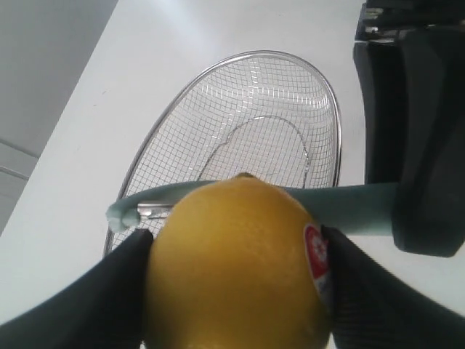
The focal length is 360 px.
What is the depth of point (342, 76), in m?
0.400
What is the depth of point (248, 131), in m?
0.416
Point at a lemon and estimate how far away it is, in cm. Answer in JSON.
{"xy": [229, 281], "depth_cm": 8.3}
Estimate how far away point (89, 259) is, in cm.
45.0
